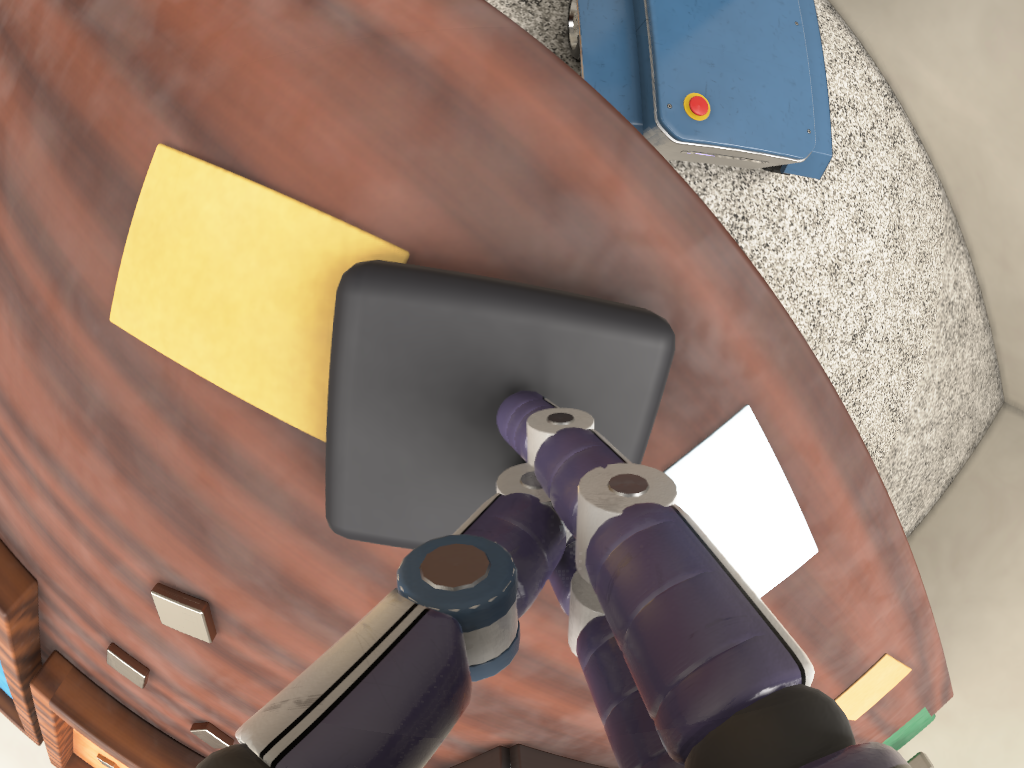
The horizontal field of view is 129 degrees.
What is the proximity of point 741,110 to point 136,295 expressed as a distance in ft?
2.638

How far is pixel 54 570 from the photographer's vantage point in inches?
7.49

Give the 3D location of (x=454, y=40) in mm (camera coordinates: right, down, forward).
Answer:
(-20, -119, 125)

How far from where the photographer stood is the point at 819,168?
0.702 m

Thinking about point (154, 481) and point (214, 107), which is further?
point (154, 481)

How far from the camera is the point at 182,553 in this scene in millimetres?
185

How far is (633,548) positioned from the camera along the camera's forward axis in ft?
0.198

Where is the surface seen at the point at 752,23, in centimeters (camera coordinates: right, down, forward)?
(41.1, -61.7, 52.7)

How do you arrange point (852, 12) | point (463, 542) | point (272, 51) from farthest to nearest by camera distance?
1. point (852, 12)
2. point (272, 51)
3. point (463, 542)

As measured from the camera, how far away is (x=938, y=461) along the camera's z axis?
1.187m

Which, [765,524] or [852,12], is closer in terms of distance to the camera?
[765,524]

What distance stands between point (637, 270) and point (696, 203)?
3.5cm

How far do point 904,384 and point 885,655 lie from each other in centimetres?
122.5

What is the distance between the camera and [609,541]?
0.213 ft

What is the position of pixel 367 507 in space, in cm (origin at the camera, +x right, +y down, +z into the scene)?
(-4.9, 4.2, 14.4)

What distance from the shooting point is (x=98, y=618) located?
8.04 inches

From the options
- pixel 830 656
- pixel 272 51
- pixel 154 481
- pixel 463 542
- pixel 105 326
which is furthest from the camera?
pixel 830 656

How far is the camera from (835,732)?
26 millimetres

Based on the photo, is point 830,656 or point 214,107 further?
point 830,656

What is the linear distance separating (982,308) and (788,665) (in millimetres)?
1968

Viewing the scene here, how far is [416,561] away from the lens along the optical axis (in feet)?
0.240

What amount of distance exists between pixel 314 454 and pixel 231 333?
0.059 metres

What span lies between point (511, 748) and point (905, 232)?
1489mm
